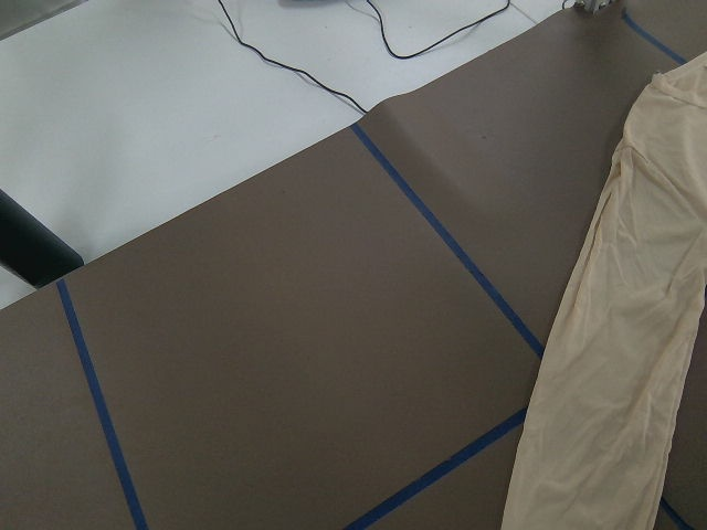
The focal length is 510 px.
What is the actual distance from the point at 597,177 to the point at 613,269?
12.0 cm

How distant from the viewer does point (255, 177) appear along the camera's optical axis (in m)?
0.637

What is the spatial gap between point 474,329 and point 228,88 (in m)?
0.604

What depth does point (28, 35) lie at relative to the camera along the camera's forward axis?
98.8cm

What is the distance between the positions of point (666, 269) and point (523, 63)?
326mm

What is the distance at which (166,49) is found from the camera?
92.9 cm

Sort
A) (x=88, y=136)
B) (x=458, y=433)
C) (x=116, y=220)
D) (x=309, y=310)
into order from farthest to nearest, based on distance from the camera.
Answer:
(x=88, y=136) > (x=116, y=220) > (x=309, y=310) > (x=458, y=433)

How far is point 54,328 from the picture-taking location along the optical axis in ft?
1.865

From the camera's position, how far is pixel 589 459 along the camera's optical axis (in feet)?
1.473

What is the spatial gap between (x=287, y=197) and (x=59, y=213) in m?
0.402

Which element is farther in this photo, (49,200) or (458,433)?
(49,200)

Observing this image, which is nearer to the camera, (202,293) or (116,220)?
(202,293)

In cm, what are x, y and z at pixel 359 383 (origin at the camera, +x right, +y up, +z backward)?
(0.5, -11.3, -50.4)

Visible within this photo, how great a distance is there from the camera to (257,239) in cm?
59.4

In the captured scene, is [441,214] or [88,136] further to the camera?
[88,136]

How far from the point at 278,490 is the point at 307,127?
543 mm

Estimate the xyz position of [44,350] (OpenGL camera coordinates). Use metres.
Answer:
(-0.336, -0.090, -0.557)

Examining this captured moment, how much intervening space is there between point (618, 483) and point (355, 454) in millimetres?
228

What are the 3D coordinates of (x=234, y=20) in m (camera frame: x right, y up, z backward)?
(-0.220, 0.457, -0.946)

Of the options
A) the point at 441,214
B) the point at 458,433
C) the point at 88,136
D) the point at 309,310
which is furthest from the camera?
the point at 88,136

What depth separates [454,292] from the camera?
538mm

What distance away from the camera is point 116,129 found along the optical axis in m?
0.848

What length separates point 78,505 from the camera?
1.571ft
